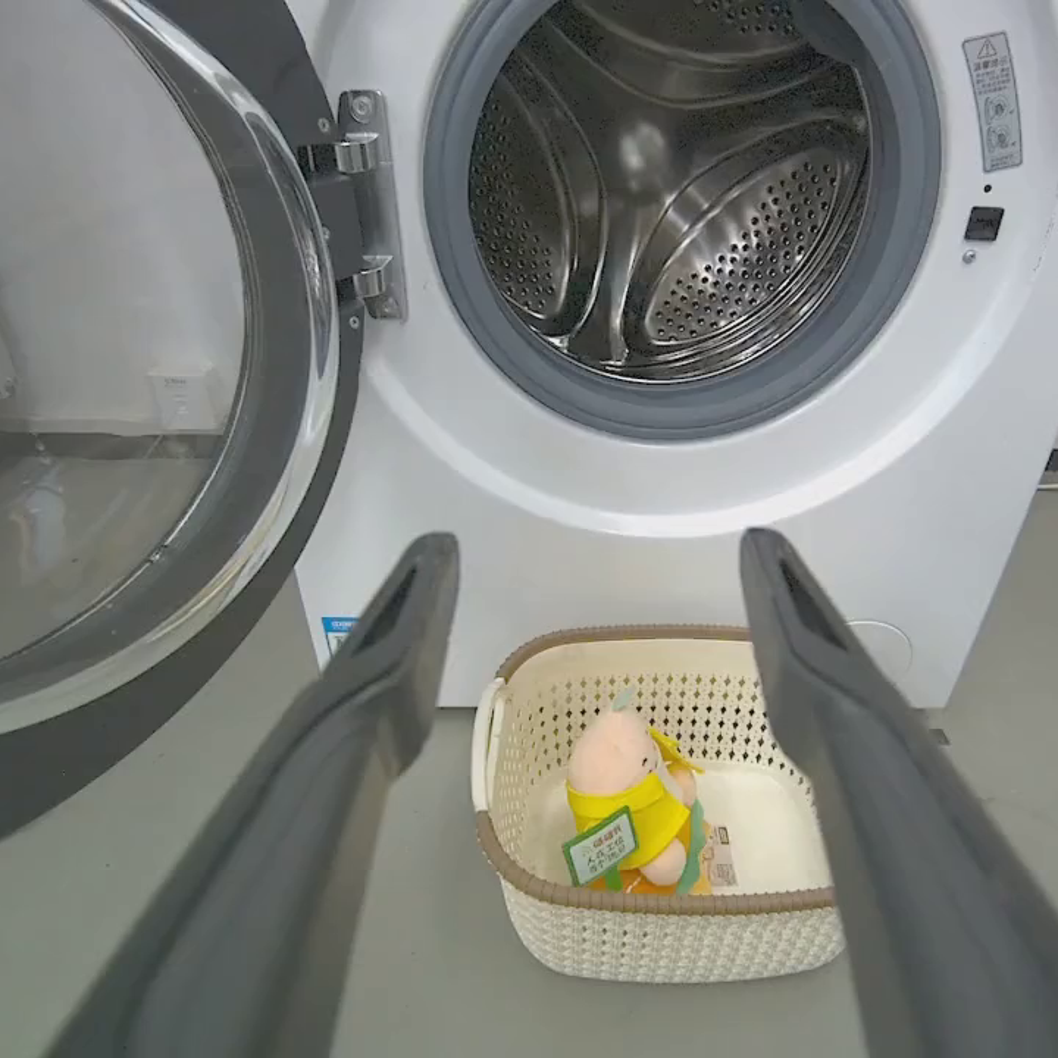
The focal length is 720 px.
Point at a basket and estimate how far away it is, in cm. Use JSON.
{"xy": [750, 930], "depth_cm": 44.6}
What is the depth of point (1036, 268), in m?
0.48
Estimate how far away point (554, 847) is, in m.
0.57
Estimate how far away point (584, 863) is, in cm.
46.0
